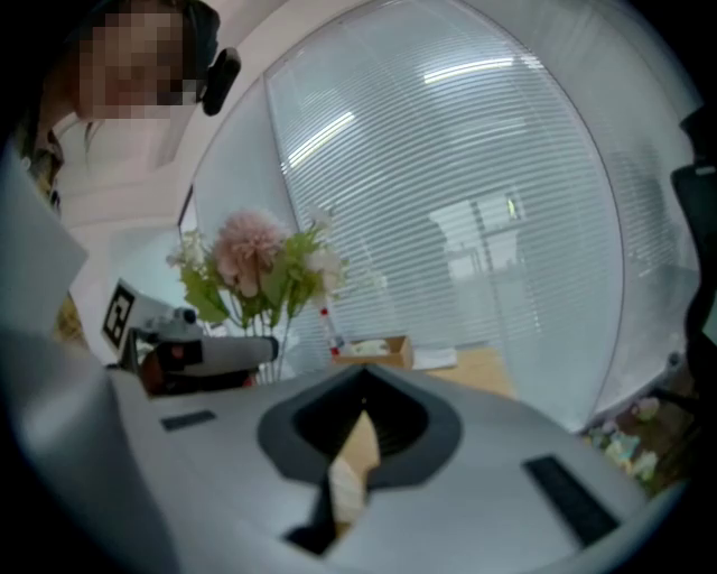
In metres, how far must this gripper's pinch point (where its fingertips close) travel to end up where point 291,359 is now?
0.89

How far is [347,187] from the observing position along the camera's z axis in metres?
0.51

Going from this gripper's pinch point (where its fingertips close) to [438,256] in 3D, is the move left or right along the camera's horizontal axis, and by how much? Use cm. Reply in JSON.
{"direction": "right", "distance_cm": 22.6}

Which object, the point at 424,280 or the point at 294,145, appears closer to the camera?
the point at 424,280

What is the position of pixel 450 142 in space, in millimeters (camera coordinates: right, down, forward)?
(248, -390, 350)

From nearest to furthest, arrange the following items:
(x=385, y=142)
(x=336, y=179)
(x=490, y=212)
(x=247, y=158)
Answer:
(x=490, y=212), (x=385, y=142), (x=336, y=179), (x=247, y=158)

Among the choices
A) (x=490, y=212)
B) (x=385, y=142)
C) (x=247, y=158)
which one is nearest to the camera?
(x=490, y=212)

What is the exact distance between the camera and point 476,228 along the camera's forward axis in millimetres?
384

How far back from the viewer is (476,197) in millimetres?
364

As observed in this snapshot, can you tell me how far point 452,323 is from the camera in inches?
18.32

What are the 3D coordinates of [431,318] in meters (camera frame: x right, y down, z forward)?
(0.219, 0.104, 0.491)

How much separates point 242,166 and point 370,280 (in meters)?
0.92

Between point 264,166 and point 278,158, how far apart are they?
9.2 cm

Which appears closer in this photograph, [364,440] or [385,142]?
[364,440]

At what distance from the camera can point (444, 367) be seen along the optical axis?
40.5cm

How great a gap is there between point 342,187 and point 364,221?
0.475 feet

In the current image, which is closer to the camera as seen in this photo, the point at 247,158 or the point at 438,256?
the point at 438,256

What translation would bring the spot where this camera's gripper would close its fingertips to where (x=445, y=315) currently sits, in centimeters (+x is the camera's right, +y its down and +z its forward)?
(26.0, 3.8, 36.4)

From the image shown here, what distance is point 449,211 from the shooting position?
1.332 ft

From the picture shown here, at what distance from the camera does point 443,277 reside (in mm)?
454

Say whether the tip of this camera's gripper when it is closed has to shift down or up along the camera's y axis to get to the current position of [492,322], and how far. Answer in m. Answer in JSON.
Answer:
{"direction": "down", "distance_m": 0.054}

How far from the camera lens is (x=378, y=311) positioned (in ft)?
1.86

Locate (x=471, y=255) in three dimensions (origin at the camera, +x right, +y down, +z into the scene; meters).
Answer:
(0.298, -0.081, 0.406)

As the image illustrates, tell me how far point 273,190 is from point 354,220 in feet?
1.39

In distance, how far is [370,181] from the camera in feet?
1.56

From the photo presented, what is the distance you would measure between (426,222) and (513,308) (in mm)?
349

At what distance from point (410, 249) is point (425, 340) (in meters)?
0.29
